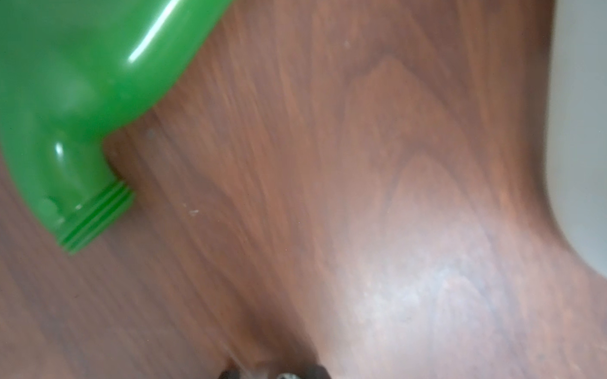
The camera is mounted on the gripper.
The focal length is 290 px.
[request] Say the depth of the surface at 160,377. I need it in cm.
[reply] Looks like 9.0 cm.
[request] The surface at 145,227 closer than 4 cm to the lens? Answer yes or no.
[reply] No
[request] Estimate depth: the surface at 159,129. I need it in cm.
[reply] Roughly 7.7 cm.
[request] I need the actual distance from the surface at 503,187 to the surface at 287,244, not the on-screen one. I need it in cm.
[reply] Best guess: 6.5 cm.
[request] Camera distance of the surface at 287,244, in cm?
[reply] The camera is 8.7 cm from the surface at 287,244.
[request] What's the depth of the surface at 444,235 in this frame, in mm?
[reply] About 92 mm from the camera.
